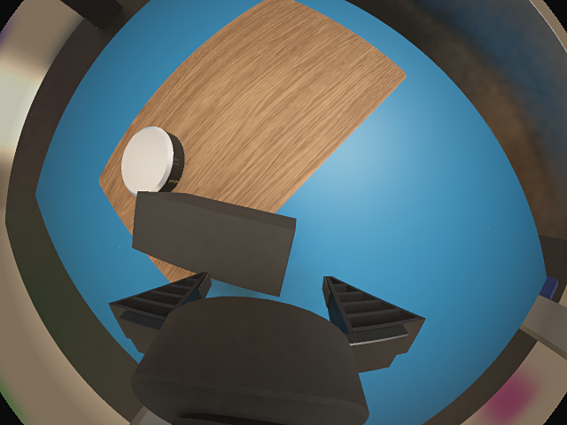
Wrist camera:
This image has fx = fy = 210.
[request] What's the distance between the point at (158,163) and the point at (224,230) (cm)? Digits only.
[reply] 12.8
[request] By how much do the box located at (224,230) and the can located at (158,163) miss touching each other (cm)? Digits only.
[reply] 1.4
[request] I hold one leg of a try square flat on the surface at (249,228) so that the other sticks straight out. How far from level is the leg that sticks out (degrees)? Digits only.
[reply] 90
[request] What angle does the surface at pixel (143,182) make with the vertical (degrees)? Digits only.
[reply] 90
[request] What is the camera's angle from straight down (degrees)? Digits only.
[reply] 5
